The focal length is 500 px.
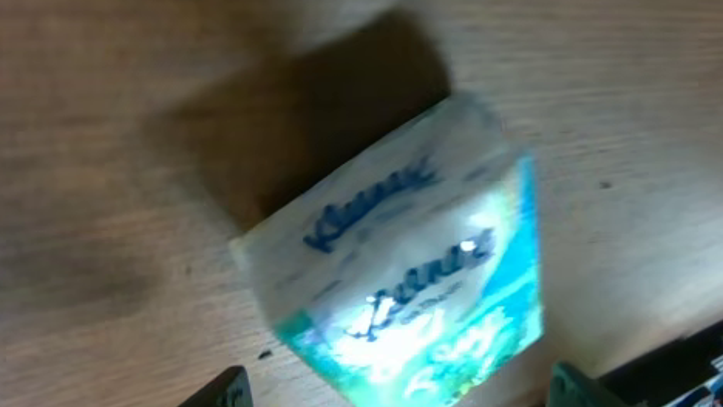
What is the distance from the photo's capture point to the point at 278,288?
0.277 ft

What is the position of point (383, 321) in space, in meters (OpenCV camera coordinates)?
(0.004, 0.019, 0.082)

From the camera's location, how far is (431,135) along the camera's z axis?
0.088m

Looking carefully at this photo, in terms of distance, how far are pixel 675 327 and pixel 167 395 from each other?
0.997ft

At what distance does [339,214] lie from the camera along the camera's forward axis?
8.6cm

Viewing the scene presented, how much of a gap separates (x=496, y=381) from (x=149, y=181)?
0.184 m

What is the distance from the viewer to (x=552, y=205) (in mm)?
141

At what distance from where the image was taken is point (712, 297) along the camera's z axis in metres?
0.292

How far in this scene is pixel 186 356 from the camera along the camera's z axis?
0.116 m

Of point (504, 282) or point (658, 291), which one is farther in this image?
point (658, 291)

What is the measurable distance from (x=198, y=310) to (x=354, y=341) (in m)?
0.042

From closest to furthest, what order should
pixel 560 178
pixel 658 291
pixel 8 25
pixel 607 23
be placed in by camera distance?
pixel 8 25 < pixel 607 23 < pixel 560 178 < pixel 658 291

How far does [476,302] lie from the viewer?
8.9 cm

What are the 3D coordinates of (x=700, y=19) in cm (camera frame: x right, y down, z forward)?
(8.3, -4.5, 11.6)

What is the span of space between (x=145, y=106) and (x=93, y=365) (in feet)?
0.199

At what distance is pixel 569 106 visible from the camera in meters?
0.116

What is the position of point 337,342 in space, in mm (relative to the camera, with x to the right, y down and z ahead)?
(-4, 23, 82)

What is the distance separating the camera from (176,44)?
72 millimetres

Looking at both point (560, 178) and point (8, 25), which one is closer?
point (8, 25)

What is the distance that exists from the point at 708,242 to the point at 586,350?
0.256 feet

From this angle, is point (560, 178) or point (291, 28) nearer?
point (291, 28)

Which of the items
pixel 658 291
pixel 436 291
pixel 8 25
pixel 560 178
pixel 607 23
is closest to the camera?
pixel 8 25

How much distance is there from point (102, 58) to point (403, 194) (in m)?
0.047
